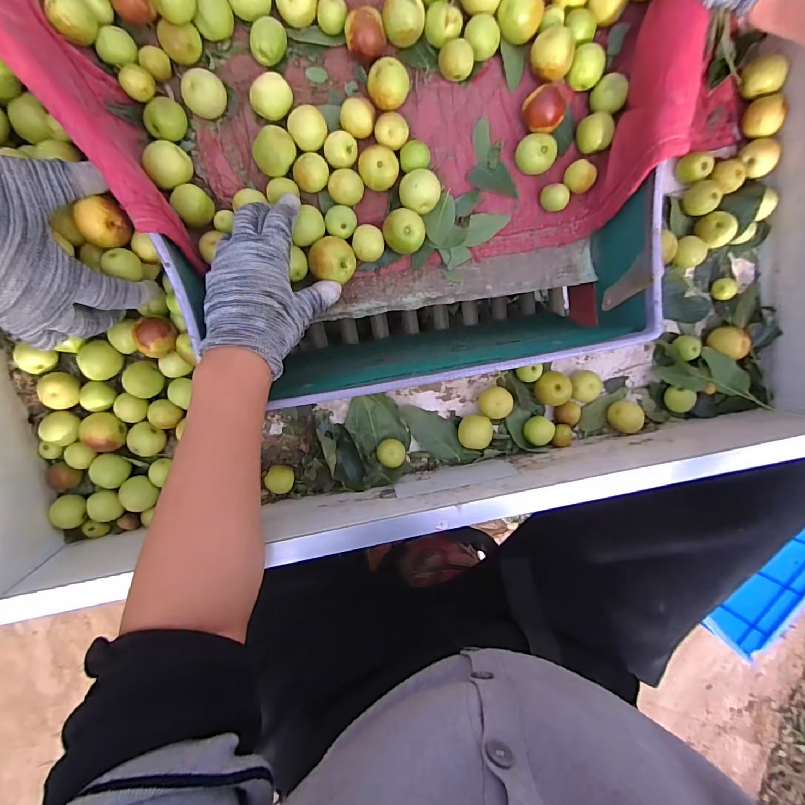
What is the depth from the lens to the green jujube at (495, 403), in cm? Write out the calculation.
Edge pixels: (477, 403), (514, 403)
True size across the line of sight ≈ 3.8 cm
Size in the image = 514 − 477 = 37 px
Focal length ≈ 430 px
Distance from the camera = focal length × true size ÷ size in the image = 430 × 3.8 ÷ 37 = 44.2 cm
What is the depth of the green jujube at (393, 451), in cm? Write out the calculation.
Edge pixels: (391, 438), (391, 469)
True size across the line of sight ≈ 3.2 cm
Size in the image = 469 − 438 = 31 px
Distance from the camera = focal length × true size ÷ size in the image = 430 × 3.2 ÷ 31 = 44.4 cm
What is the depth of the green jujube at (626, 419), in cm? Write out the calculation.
Edge pixels: (607, 417), (645, 417)
True size across the line of sight ≈ 4.2 cm
Size in the image = 645 − 607 = 38 px
Distance from the camera = focal length × true size ÷ size in the image = 430 × 4.2 ÷ 38 = 47.5 cm
